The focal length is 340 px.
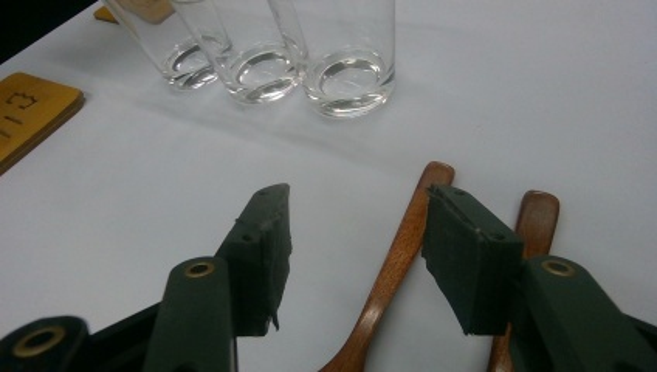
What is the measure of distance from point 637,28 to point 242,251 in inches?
11.45

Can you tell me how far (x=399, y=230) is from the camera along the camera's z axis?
0.17m

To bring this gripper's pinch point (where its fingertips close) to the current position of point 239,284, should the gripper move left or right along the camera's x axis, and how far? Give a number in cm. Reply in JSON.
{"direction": "left", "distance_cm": 2.8}

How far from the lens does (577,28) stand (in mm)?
232

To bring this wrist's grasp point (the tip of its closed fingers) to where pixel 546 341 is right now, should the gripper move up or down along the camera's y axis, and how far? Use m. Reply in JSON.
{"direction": "down", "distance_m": 0.019}

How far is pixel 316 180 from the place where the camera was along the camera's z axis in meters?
0.20

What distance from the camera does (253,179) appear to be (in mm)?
215

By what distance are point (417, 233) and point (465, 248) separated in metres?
0.09

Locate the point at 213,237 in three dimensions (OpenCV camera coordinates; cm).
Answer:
(-6.7, 3.0, 19.5)

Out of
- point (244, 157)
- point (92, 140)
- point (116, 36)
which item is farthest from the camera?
point (116, 36)

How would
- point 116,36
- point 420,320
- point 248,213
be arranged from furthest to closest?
1. point 116,36
2. point 420,320
3. point 248,213

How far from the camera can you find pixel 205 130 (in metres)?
0.25

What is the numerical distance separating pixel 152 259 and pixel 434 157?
17.4 centimetres

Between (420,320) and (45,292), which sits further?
(45,292)

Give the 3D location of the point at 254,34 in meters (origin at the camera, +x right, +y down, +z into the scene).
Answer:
(-0.047, -0.097, 0.216)

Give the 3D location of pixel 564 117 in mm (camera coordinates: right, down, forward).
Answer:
(136, -40, 192)

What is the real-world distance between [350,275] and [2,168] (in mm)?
304

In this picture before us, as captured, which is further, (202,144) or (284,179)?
(202,144)

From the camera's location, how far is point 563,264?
67mm

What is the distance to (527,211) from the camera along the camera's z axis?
159mm

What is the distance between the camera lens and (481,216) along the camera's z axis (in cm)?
7.9

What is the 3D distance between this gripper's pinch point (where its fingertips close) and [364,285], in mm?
63

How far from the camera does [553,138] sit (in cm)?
18.5

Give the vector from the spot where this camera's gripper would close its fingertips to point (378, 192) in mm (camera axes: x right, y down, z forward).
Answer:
(19, -3, 76)

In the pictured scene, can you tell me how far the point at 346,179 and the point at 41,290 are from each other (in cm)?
19.4

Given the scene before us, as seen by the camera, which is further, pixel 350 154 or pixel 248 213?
pixel 350 154

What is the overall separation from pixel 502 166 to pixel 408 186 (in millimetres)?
52
